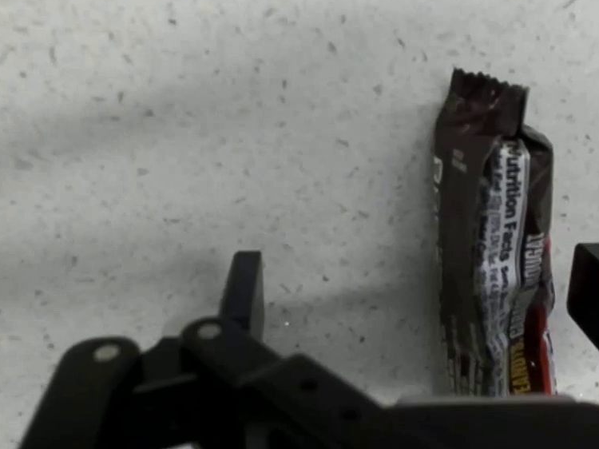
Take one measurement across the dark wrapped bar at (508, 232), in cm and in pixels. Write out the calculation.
Real span ≈ 2.8 cm
Edge pixels: (437, 232), (548, 233)
Span in pixels = √((548 - 437)² + (233 - 232)²) = 111 px
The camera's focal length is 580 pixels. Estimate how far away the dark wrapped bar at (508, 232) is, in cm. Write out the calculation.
Distance from the camera = focal length · real span / span in pixels = 580 · 2.8 / 111 = 14.6 cm
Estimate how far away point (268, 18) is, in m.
0.152
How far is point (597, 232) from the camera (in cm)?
18.1
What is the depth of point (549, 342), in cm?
17.5
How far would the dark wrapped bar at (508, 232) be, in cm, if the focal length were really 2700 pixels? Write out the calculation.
Distance from the camera = focal length · real span / span in pixels = 2700 · 2.8 / 111 = 68.1 cm
